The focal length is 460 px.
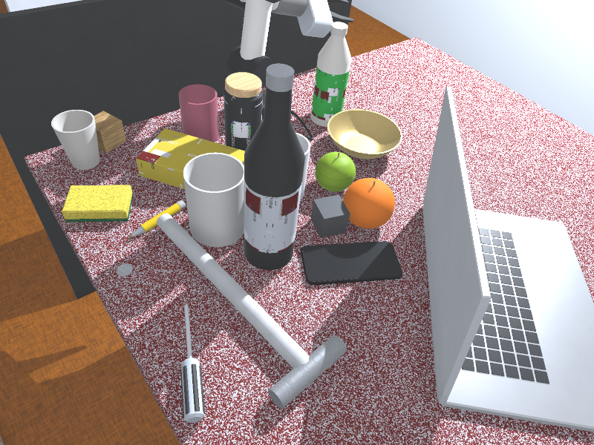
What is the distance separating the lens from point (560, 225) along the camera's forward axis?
2.578 feet

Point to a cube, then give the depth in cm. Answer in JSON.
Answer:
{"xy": [108, 131], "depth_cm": 81.0}

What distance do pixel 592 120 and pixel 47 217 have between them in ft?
8.413

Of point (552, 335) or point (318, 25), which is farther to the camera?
point (318, 25)

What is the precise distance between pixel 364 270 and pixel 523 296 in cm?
23.5

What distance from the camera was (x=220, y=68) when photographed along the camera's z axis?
1.294m

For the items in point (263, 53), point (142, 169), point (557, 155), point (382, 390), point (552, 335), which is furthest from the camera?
point (557, 155)

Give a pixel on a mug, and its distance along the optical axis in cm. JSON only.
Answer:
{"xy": [215, 208], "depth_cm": 64.2}

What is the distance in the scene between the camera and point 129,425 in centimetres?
126.5

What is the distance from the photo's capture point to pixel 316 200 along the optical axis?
728mm

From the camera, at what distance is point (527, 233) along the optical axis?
30.12 inches

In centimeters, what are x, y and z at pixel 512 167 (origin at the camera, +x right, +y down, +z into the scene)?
(42.7, -10.8, 90.5)

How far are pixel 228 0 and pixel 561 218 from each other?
0.762m

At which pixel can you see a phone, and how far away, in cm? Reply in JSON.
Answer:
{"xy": [350, 262], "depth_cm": 69.3}

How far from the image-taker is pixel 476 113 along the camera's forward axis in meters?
1.032

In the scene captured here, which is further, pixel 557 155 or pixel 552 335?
pixel 557 155

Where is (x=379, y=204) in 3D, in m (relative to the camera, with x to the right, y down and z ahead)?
(0.126, -0.028, 0.703)

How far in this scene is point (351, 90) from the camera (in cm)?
105.4

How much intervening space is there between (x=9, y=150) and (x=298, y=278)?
824mm

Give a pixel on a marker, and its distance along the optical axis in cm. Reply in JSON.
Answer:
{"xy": [153, 220], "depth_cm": 71.1}

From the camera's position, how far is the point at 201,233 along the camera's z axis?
0.686 meters
